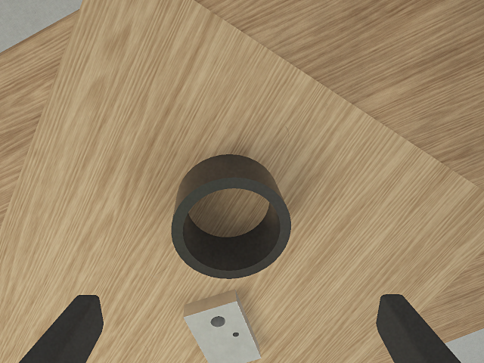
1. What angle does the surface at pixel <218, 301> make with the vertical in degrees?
0
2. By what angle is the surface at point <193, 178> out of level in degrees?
90
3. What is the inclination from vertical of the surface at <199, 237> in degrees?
0
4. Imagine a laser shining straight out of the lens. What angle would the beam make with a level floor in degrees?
64
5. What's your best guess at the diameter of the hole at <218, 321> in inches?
0.6
